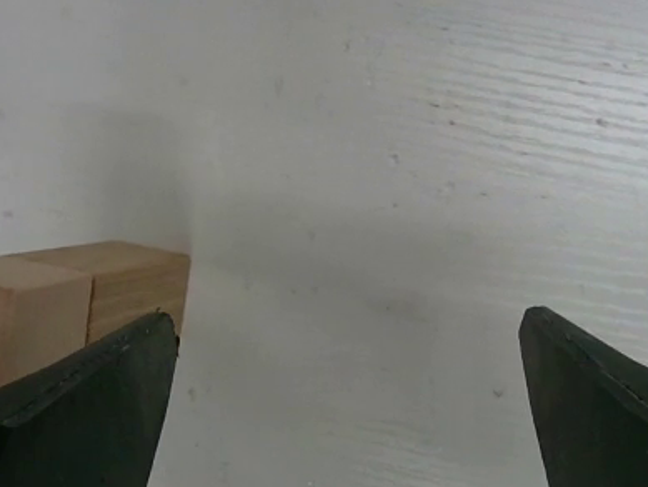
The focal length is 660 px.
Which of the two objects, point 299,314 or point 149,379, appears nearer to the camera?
point 149,379

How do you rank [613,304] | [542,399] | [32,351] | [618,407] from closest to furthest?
[618,407] < [542,399] < [32,351] < [613,304]

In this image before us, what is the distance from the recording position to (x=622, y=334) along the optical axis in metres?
0.199

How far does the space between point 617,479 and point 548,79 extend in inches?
5.54

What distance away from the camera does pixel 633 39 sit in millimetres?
192

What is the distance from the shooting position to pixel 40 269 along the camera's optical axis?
0.548 feet

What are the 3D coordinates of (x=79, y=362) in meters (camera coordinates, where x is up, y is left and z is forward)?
(-0.020, 0.041, 0.113)

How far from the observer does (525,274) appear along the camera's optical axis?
0.204m

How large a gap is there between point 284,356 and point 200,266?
42 millimetres

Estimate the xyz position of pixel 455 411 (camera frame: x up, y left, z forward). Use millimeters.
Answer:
(-55, -43, 213)

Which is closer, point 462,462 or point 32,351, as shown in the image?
point 32,351

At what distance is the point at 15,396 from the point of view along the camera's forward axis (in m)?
0.098

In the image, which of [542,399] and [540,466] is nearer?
[542,399]

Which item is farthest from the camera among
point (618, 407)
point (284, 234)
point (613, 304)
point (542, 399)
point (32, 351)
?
point (284, 234)

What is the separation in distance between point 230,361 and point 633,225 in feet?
0.456

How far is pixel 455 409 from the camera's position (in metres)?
0.213

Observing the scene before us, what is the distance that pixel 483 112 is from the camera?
0.669 feet

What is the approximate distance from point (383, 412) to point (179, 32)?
145 millimetres

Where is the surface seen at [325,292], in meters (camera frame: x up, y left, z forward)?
(-0.016, -0.001, 0.220)

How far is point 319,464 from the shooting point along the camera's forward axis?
8.86 inches

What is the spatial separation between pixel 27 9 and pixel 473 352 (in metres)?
0.195

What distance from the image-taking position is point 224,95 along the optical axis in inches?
8.78

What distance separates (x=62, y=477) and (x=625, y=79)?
0.595 feet
